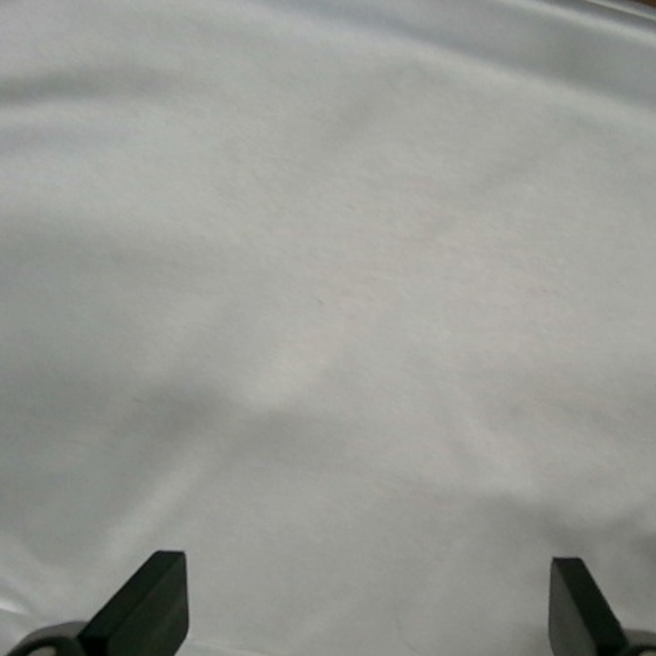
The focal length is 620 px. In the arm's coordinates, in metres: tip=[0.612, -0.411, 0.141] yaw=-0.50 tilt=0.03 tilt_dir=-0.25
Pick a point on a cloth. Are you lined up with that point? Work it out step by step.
Cloth: pixel (377, 288)
Where the gripper would land: (381, 454)
Error right in the image ≈ 0.000 m
Error up in the image ≈ 0.081 m
Image right, in the arm's axes = (cos(yaw), sin(yaw)) = (cos(-0.50), sin(-0.50)) = (0.878, -0.479)
Image up, in the arm's axes = (-sin(yaw), cos(yaw)) = (0.479, 0.878)
Move = error right * image right + error up * image up = 0.000 * (0.878, -0.479) + 0.081 * (0.479, 0.878) = (0.039, 0.071) m
Goal = tip + move = (0.612, -0.411) + (0.039, 0.071) = (0.651, -0.340) m
Distance to move = sqrt(0.039^2 + 0.071^2) = 0.081 m
Lined up (within 0.02 m)? 0.081 >= 0.02, so no
